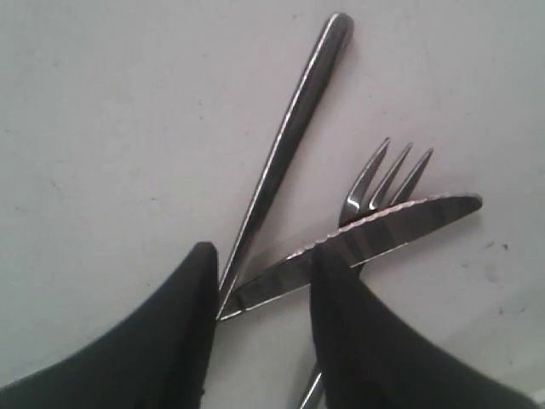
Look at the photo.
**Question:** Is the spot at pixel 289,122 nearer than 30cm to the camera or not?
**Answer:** yep

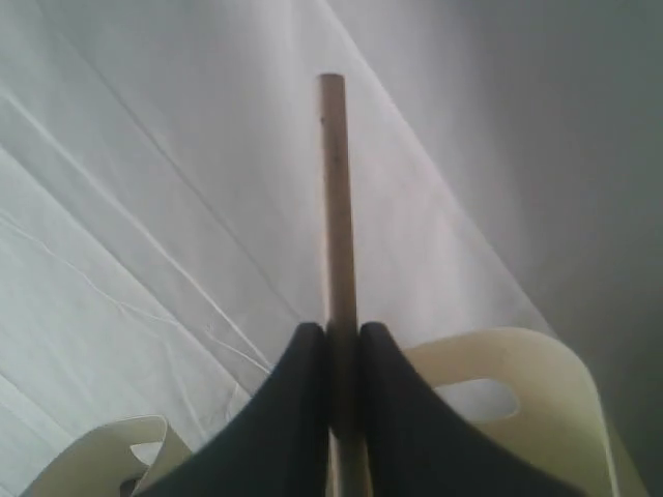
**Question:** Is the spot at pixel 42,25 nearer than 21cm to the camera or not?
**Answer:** nope

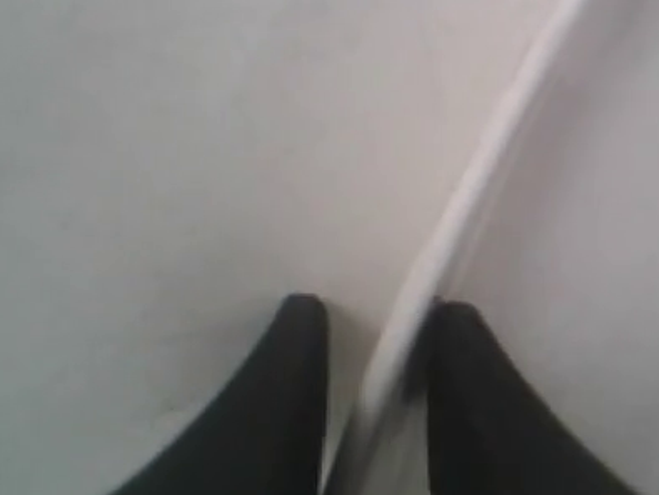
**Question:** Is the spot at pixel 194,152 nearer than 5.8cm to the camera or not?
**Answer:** nope

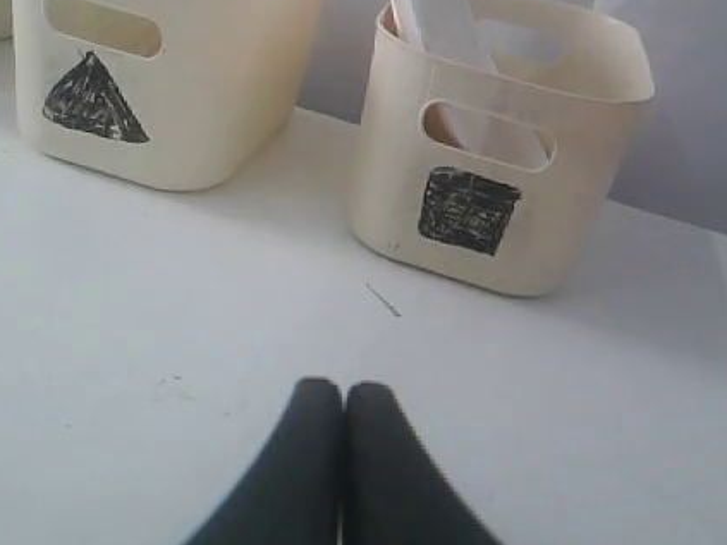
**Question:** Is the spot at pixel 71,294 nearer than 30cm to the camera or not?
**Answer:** nope

